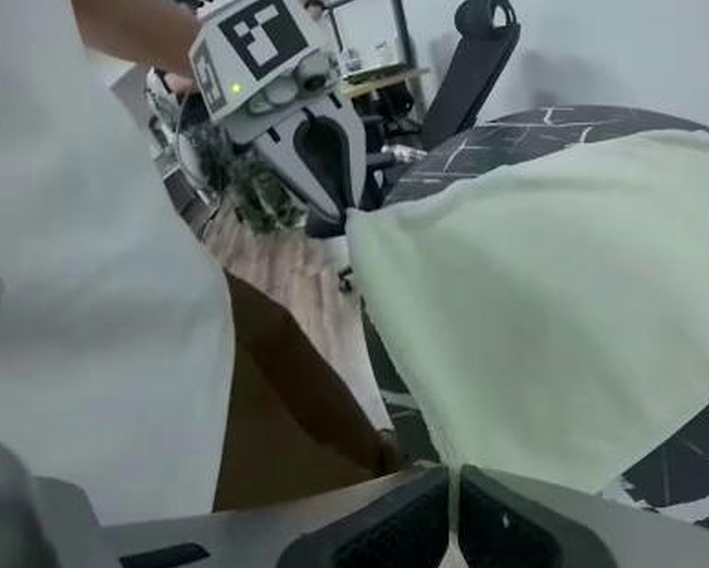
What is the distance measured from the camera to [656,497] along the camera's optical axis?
53 millimetres

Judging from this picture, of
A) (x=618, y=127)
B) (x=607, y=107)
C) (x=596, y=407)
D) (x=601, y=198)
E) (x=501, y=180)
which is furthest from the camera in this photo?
(x=607, y=107)

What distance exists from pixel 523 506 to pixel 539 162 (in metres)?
0.337

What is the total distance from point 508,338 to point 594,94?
1.045 metres

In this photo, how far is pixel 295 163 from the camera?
0.803 feet

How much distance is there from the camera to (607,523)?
0.106ft

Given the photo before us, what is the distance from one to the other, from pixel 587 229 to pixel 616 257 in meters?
0.037

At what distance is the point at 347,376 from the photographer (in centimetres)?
106.1

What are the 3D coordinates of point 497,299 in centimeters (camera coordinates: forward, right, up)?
(16.1, 9.0, -0.8)

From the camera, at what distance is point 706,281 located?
0.092 metres

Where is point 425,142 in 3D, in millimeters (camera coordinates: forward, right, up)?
(1036, 247, 565)

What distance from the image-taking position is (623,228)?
0.155 meters

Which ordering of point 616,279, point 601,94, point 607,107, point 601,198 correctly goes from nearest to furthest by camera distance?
1. point 616,279
2. point 601,198
3. point 607,107
4. point 601,94

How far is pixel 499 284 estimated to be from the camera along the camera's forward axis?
16.8 centimetres

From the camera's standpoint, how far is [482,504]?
6.6 cm

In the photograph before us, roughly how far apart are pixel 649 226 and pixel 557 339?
153mm

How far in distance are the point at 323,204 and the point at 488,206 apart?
15.0 cm

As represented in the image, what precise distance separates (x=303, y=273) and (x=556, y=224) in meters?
1.570

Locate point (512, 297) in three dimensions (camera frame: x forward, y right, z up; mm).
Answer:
(156, 99, -6)

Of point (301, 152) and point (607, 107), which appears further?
point (607, 107)

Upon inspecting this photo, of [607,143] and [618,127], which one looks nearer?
[607,143]

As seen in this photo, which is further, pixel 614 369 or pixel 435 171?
pixel 435 171

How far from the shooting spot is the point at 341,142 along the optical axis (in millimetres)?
259
